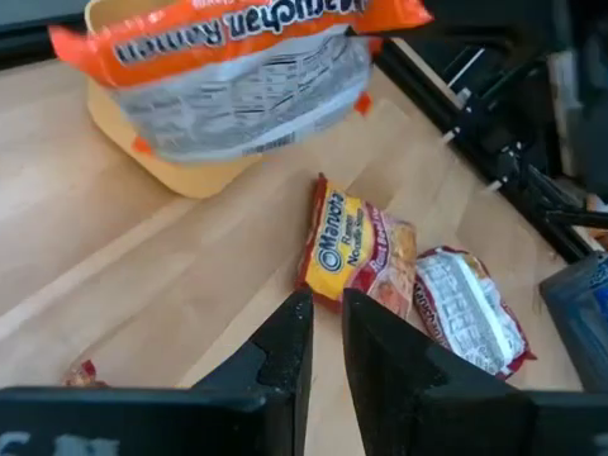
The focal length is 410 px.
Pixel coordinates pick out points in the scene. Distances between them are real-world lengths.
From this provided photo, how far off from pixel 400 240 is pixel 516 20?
239mm

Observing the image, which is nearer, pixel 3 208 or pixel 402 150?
pixel 3 208

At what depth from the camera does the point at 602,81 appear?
0.547 ft

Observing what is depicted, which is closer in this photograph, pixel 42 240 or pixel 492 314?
pixel 42 240

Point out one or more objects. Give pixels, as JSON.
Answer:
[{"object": "yellow bin", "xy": [188, 171]}]

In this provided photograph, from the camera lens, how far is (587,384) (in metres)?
0.510

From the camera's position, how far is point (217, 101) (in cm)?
17.9

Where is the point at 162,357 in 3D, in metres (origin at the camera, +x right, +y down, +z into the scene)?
(-0.086, 0.079, 0.244)

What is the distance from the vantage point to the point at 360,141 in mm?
508

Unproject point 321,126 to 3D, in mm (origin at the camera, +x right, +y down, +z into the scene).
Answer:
(9, -55, 225)

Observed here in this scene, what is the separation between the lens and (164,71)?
158mm

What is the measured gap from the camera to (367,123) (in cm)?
54.2

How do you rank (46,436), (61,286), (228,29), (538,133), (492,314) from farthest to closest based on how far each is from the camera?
(538,133) → (492,314) → (61,286) → (228,29) → (46,436)

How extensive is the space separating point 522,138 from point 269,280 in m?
0.512

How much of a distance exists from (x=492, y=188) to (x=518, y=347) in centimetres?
31.1

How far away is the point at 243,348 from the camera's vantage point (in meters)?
0.070

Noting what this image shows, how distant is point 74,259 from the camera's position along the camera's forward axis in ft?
0.798

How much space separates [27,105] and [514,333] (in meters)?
0.472
